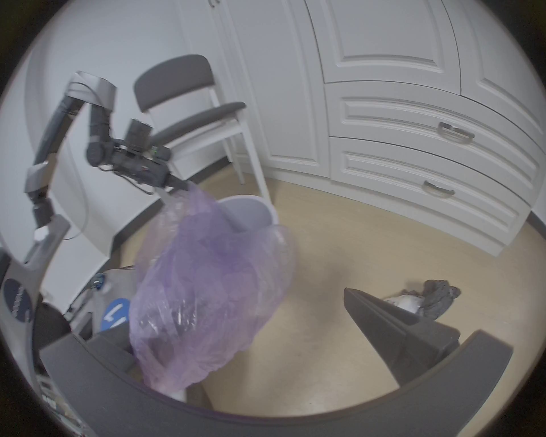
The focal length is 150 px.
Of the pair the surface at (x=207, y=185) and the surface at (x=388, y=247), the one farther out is the surface at (x=207, y=185).
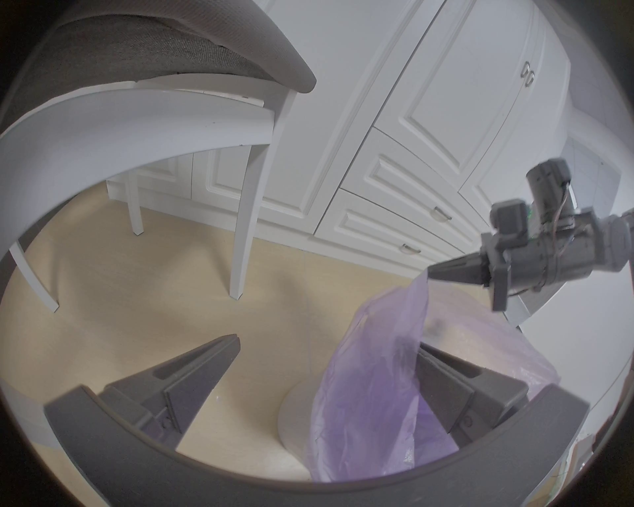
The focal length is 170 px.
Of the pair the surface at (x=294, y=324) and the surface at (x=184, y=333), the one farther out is the surface at (x=294, y=324).
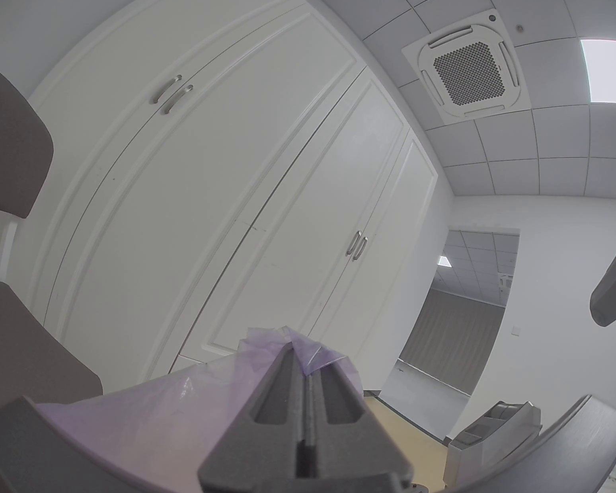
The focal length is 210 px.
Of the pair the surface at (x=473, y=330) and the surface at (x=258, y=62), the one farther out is the surface at (x=473, y=330).
